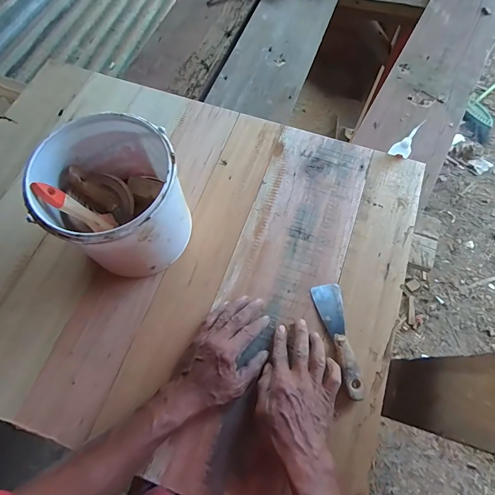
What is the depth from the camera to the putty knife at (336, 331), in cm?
52.3
